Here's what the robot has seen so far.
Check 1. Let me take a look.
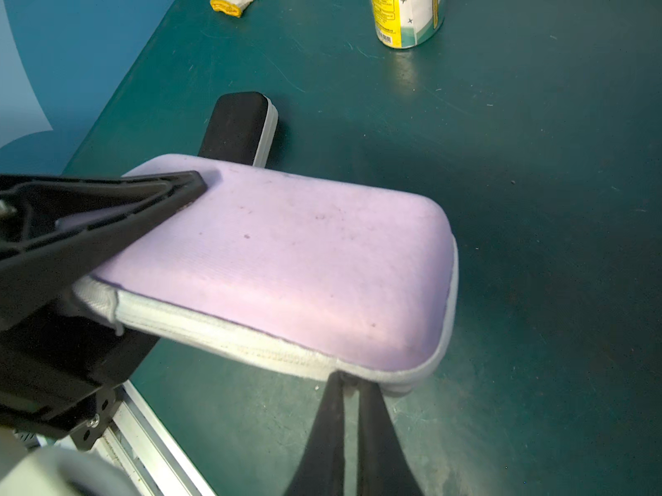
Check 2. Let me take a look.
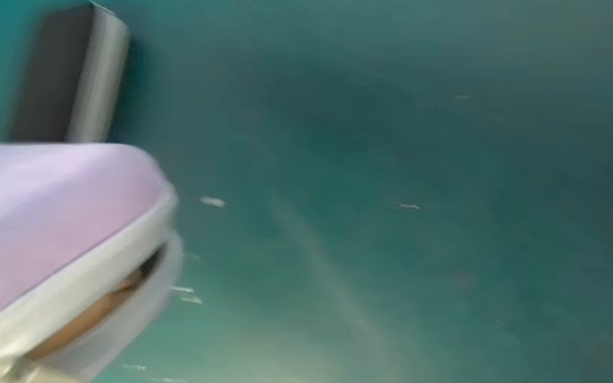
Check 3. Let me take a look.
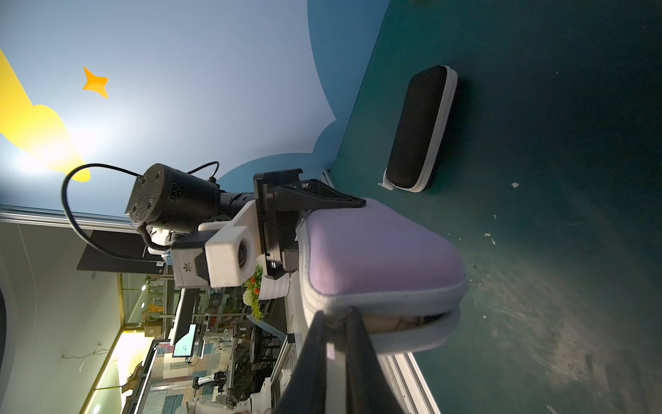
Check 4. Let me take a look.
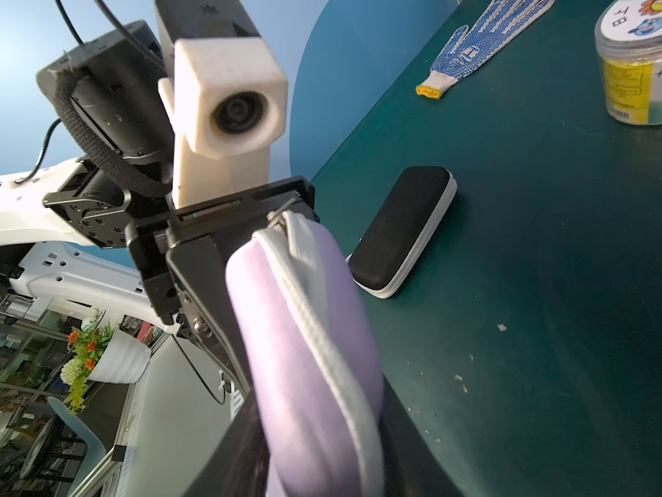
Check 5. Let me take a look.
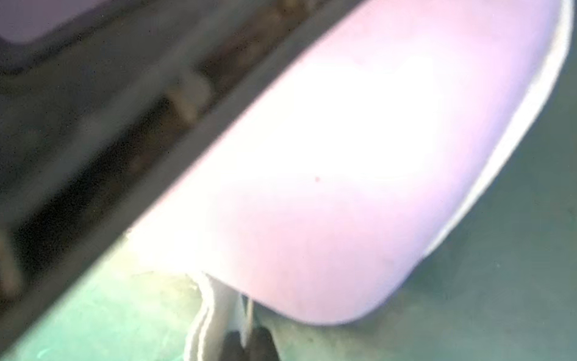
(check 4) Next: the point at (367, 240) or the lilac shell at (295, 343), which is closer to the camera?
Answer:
lilac shell at (295, 343)
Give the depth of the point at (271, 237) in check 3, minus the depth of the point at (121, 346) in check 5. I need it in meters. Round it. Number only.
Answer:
0.09
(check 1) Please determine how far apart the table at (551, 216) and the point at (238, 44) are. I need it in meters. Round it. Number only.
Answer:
0.47
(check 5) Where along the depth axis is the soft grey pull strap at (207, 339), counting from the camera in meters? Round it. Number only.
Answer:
0.12
